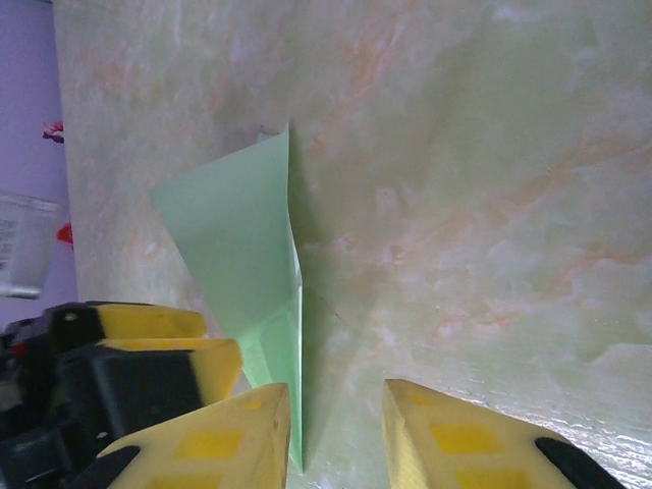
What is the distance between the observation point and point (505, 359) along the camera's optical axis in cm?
15.6

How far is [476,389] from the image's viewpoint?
166 millimetres

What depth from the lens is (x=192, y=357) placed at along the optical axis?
0.164 metres

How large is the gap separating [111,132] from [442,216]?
0.430 m

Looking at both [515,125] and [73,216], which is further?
[73,216]

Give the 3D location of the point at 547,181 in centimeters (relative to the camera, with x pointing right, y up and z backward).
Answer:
(7.9, 2.3, -14.2)

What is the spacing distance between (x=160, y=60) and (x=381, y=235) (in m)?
0.290

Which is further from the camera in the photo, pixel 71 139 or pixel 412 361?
pixel 71 139

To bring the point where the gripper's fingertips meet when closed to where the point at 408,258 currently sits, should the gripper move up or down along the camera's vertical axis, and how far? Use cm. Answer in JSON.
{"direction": "up", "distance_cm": 3.0}

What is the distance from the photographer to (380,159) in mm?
193

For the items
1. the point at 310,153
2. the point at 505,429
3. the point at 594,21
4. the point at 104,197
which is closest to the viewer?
the point at 505,429

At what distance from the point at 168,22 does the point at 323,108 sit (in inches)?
8.58

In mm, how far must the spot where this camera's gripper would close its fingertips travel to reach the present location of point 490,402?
98

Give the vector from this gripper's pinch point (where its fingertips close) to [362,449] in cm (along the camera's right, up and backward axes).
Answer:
(1.6, -7.4, -12.0)

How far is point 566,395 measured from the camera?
0.142 m

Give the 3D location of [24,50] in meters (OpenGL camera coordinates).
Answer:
(-0.495, 0.317, -0.640)

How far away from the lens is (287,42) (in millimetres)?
235

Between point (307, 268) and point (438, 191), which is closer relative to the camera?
point (438, 191)

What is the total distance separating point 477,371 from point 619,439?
5.0cm

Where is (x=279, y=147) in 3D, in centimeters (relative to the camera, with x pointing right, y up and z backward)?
(-3.0, 6.0, -24.3)

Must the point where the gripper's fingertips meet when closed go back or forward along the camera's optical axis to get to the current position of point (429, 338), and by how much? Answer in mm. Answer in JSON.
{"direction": "forward", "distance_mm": 87}

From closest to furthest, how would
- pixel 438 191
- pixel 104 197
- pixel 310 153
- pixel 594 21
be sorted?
pixel 594 21, pixel 438 191, pixel 310 153, pixel 104 197

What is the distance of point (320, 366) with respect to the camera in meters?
0.232

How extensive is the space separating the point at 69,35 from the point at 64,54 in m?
0.040

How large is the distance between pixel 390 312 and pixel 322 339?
0.054 metres

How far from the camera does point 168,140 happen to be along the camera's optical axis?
0.353m

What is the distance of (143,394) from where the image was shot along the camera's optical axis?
15.4 centimetres
